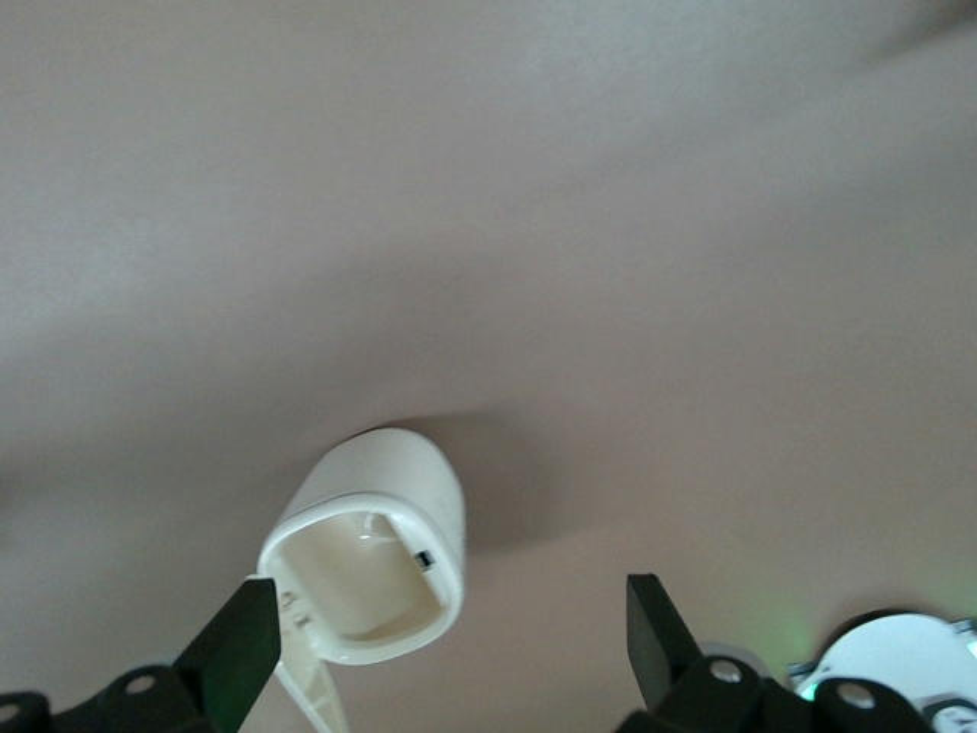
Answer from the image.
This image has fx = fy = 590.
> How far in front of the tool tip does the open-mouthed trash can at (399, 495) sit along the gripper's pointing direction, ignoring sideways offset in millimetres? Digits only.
233
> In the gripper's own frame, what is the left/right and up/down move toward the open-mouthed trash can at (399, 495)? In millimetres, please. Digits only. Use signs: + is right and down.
(-56, 63)
